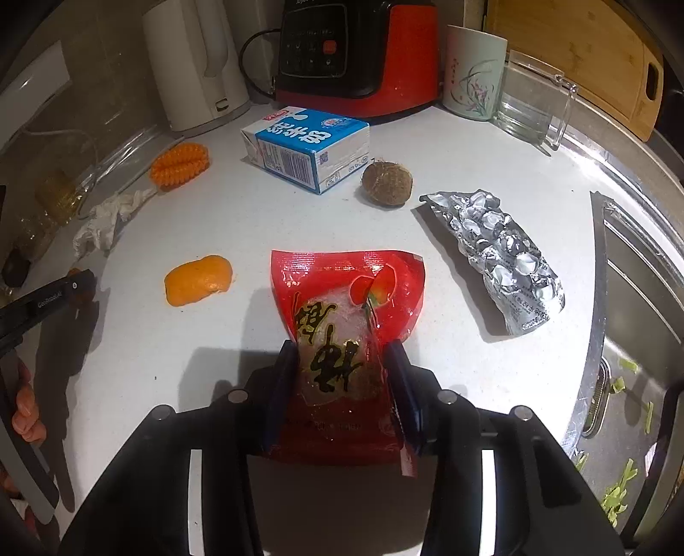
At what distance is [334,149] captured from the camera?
179 mm

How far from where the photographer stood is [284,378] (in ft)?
0.304

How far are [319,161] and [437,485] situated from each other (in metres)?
0.192

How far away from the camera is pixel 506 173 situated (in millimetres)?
213

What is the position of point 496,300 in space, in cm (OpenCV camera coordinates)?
(8.7, 1.0, 12.8)

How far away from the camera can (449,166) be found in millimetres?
219

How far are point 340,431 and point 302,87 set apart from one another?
0.351 meters

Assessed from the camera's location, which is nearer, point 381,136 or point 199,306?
point 199,306

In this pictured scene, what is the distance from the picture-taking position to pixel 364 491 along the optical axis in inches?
3.61

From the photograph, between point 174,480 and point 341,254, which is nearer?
point 174,480

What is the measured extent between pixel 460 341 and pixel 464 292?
32 millimetres

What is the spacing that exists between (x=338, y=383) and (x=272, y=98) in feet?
1.463

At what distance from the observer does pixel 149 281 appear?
168mm

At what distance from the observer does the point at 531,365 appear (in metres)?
0.115

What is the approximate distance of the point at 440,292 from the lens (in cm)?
14.6

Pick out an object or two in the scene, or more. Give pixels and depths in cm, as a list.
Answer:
- snack packet [346,325]: 12.1 cm
- round nut [387,183]: 16.9 cm
- foil wrapper [498,252]: 15.6 cm
- milk carton [306,148]: 17.0 cm

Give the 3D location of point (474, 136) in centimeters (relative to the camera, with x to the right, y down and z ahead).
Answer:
(16.4, -17.9, 25.8)

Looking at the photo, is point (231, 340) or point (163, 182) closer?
point (231, 340)
